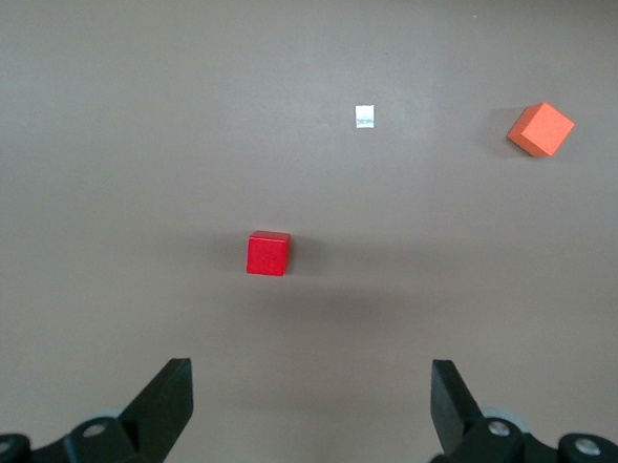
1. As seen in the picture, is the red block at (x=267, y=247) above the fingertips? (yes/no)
yes
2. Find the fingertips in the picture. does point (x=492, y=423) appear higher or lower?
lower
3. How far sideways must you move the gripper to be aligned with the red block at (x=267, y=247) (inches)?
left 3.3 inches
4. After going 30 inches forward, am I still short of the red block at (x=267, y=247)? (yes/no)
no
